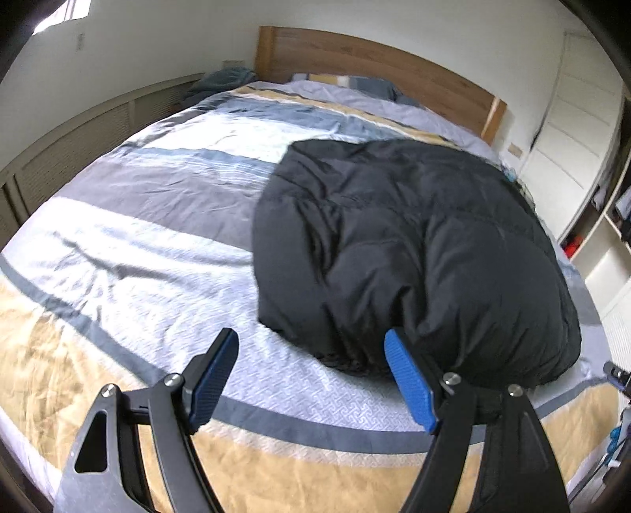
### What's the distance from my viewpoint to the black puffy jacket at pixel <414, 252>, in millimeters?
185 mm

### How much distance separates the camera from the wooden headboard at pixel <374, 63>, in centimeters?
115.8 cm

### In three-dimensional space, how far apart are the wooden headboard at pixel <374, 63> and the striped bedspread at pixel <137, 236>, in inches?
67.2 in

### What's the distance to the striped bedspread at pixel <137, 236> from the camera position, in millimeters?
265 mm

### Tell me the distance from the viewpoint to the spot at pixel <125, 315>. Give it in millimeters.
195 mm

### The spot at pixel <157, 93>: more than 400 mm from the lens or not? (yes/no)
yes

